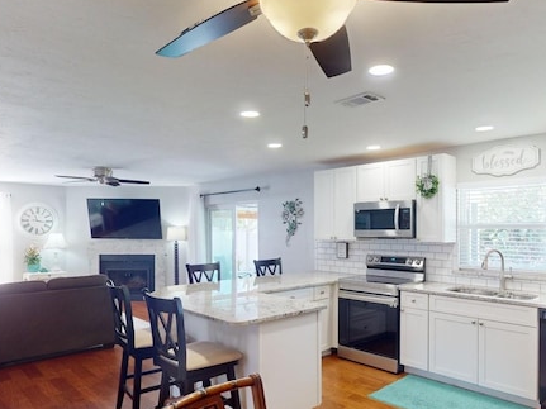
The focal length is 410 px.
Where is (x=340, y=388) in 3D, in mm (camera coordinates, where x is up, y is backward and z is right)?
(-1694, -3612, 621)

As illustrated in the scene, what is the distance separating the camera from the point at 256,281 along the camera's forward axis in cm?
438

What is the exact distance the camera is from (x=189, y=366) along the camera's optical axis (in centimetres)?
243

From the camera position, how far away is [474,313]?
137 inches

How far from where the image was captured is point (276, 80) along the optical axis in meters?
2.51

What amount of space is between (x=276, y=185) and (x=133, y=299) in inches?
160

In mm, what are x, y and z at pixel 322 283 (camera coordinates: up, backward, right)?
(-889, -4489, 561)

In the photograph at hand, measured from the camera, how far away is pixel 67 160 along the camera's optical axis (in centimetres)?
527

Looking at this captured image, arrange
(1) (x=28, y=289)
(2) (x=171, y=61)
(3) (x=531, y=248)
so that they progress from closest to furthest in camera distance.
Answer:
(2) (x=171, y=61) < (3) (x=531, y=248) < (1) (x=28, y=289)

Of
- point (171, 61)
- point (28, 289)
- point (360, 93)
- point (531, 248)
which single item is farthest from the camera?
point (28, 289)

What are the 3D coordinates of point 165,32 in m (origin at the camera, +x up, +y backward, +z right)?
(0.79, -1.93, -0.49)

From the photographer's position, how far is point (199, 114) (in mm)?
3257

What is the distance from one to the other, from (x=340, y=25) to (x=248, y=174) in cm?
532

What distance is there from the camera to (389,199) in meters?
4.49

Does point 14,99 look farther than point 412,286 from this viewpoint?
No

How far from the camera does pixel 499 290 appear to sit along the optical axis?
3.76 meters

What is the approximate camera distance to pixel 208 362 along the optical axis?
8.22 feet

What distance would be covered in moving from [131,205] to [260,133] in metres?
5.37

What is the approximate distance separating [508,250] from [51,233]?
7.94 metres

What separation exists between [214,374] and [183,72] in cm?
186

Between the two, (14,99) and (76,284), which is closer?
(14,99)

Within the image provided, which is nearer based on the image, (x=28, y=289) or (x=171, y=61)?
(x=171, y=61)

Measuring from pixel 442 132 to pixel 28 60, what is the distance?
10.5ft
